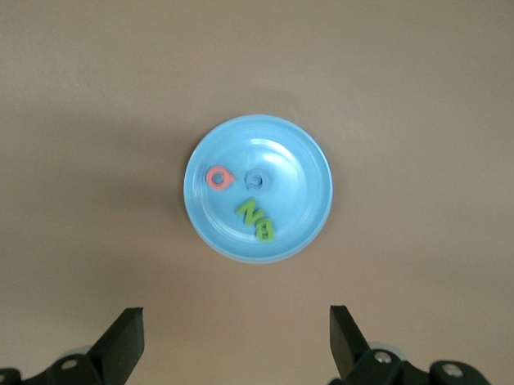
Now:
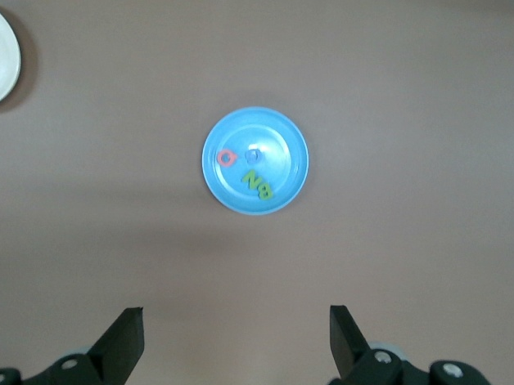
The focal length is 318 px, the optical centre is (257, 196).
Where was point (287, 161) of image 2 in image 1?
[301, 191]
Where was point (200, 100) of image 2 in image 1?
[190, 93]
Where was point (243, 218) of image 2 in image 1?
[232, 260]
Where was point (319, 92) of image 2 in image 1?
[358, 104]
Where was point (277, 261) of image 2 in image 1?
[270, 318]
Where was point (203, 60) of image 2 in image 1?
[200, 35]
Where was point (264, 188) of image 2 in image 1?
[265, 226]
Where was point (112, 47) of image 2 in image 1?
out of view
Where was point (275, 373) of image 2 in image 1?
out of view
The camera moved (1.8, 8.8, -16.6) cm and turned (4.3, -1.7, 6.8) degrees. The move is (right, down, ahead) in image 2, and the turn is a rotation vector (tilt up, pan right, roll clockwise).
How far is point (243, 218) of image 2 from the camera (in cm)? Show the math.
In image 1: (232, 260)
Lens distortion: small
With the camera's turn undone = (232, 260) rotated by (-4.3, 1.7, -6.8) degrees = (250, 287)
Parallax in y = 287 - 218 = 69 px
Pixels from centre = 287 - 196 = 91 px
Depth = (focal length × move down - pixels from centre × move ahead) / parallax = (318 × 8.8 - 91 × (-16.6)) / 69 = (2798.4 - (-1510.6)) / 69 = 4309 / 69 = 62.4 cm
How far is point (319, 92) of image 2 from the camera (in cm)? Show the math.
In image 1: (358, 104)
Lens distortion: small
With the camera's turn undone = (358, 104) rotated by (-4.3, 1.7, -6.8) degrees = (356, 117)
Parallax in x = 356 - 319 = 37 px
Pixels from centre = 356 - 257 = 99 px
Depth = (focal length × move right - pixels from centre × move ahead) / parallax = (318 × 1.8 - 99 × (-16.6)) / 37 = (572.4 - (-1643.4)) / 37 = 2215.8 / 37 = 59.9 cm
